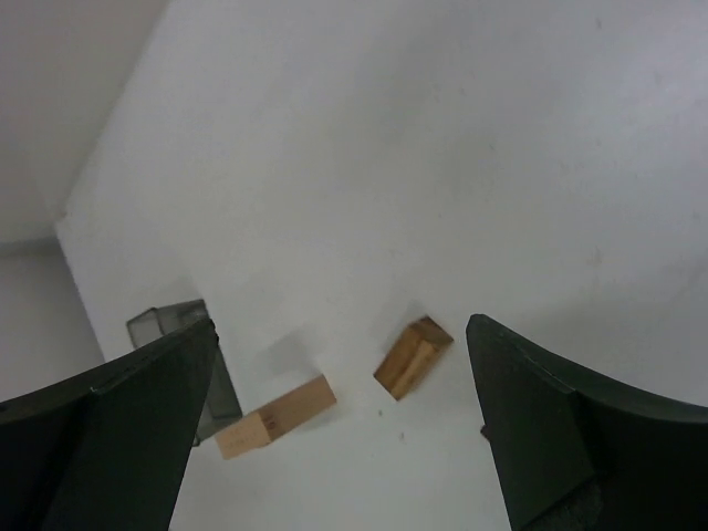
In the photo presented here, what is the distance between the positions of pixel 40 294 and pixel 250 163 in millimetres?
637

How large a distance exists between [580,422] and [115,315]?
2.416 ft

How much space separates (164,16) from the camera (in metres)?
0.48

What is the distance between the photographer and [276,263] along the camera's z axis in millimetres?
439

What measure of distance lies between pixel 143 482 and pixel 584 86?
0.942ft

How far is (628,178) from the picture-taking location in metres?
0.25

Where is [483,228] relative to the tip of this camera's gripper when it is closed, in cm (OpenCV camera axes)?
(9.4, -4.7, 15.6)

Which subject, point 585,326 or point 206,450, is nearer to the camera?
point 585,326

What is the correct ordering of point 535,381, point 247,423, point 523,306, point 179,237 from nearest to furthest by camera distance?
point 535,381, point 523,306, point 247,423, point 179,237

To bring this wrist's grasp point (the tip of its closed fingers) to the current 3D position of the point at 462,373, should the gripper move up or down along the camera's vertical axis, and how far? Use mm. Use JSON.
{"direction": "down", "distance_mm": 61}

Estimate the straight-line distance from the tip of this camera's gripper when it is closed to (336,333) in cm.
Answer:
25.9

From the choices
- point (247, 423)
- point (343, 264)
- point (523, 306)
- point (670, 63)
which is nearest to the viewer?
point (670, 63)

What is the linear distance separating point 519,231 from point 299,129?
0.704 ft

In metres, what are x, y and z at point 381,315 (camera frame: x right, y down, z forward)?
(0.021, 0.040, 0.371)

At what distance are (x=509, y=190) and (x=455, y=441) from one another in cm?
19.9

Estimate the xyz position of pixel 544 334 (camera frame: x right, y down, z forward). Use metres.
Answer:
(0.126, 0.044, 0.291)

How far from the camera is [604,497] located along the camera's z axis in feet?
0.22

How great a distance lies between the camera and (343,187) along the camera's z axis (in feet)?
1.22

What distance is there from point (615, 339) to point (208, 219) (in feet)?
1.35

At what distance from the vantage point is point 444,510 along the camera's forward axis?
1.194ft

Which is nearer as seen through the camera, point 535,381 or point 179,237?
point 535,381

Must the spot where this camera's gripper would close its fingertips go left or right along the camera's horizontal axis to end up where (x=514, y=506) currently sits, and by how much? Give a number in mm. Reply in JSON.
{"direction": "right", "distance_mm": 44}

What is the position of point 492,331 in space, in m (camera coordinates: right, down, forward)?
(0.038, 0.018, 0.123)

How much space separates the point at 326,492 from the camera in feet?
1.47

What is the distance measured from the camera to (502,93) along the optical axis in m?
0.28

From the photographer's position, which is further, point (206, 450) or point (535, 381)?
point (206, 450)

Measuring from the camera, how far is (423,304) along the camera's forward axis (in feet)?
1.13
